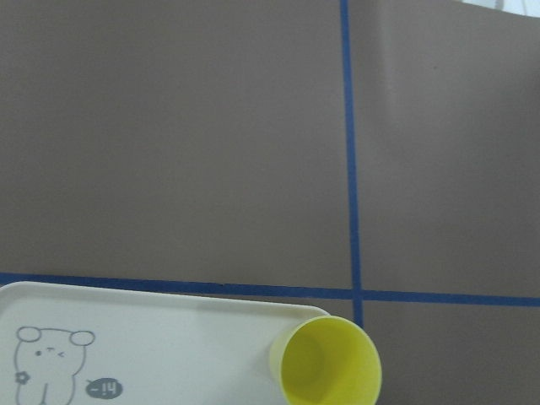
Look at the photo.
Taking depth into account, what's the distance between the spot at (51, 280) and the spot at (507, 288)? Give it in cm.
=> 45.4
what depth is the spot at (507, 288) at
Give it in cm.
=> 42.5
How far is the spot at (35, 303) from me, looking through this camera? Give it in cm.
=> 32.3
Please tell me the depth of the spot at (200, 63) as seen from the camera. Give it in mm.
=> 420
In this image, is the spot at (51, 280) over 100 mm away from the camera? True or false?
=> true
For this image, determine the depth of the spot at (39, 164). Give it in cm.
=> 35.7
